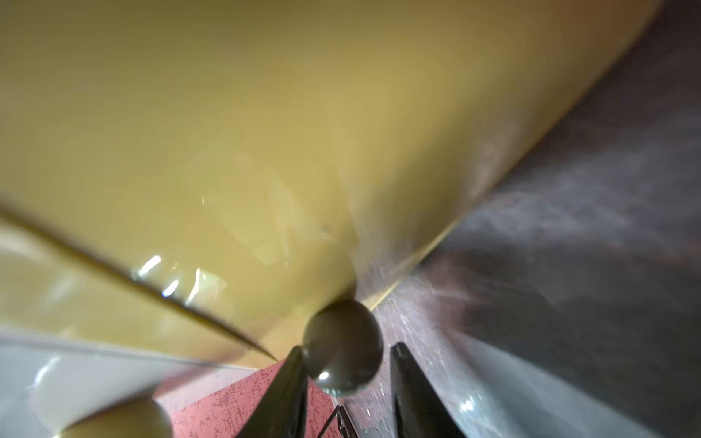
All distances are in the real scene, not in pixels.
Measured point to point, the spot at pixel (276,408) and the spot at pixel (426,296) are 62 mm apart.
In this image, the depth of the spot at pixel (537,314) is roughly 55 mm.
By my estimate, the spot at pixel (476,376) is 81 mm from the camera.
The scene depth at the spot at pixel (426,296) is 97 mm.
